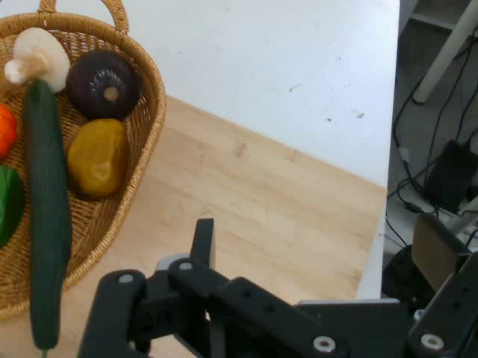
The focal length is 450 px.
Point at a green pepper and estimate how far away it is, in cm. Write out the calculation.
Position in the image: (12, 194)
Endpoints: (12, 168), (12, 235)
Apparent span = 235 − 168 = 67 px
Actual span ≈ 7.0 cm
Distance from the camera = focal length × actual span / apparent span = 450 × 7.0 / 67 = 47.0 cm
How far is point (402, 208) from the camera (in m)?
1.540
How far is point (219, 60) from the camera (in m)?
0.650
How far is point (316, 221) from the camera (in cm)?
53.7
